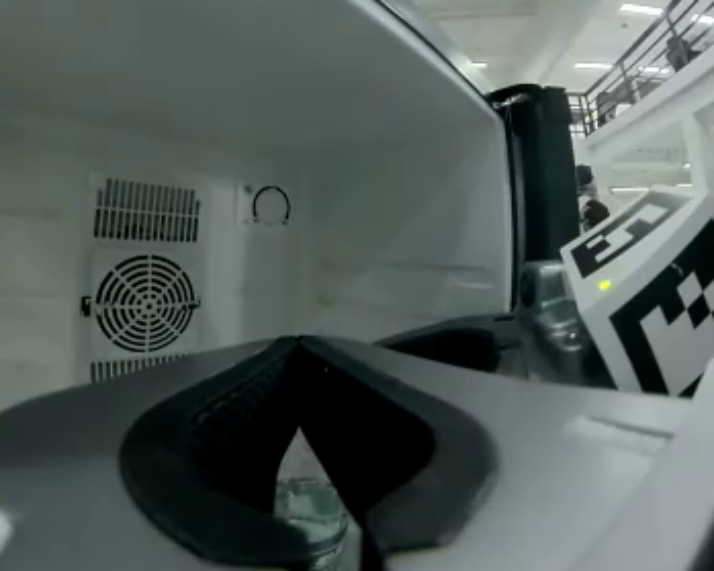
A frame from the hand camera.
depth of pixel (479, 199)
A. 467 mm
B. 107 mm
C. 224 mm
C.
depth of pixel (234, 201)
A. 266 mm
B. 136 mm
A.
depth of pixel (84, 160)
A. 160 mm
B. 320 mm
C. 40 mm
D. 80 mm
A.
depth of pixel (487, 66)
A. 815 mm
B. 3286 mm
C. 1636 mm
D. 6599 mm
D.
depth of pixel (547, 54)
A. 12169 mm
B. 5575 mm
B.
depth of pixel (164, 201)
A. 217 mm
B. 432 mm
A.
